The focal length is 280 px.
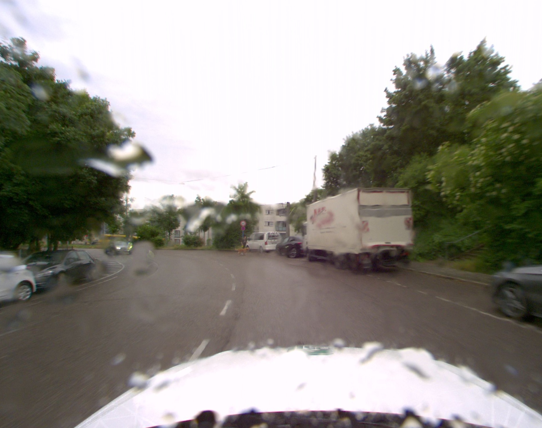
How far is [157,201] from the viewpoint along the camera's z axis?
44503 millimetres

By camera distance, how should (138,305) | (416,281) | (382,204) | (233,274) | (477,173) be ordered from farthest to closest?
(233,274) > (382,204) > (477,173) > (416,281) > (138,305)

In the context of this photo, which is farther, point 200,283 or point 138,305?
point 200,283

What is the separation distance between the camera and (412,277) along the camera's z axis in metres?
9.08

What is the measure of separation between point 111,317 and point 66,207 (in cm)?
1570

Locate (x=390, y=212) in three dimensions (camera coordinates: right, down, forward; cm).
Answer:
(491, -5, 1091)

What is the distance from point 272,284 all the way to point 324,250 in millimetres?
7308

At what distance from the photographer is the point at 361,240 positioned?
1046 centimetres

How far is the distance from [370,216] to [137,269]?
14742mm

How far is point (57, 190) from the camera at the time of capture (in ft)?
52.5

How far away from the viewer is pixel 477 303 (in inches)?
218

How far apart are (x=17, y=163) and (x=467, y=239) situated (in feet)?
63.0

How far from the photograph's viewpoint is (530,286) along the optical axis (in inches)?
159

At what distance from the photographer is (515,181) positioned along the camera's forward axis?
982 cm

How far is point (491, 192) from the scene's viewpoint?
875 cm

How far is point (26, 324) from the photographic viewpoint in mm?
6238

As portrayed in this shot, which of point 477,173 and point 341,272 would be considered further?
point 341,272

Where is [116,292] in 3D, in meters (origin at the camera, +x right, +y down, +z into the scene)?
(-5.09, 2.64, 9.87)

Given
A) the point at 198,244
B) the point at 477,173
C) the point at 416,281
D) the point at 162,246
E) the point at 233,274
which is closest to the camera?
the point at 416,281

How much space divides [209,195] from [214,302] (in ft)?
107

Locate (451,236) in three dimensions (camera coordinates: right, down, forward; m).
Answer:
(9.20, 1.12, 13.12)

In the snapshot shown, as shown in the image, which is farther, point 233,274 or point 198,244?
point 198,244

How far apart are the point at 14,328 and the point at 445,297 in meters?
9.10
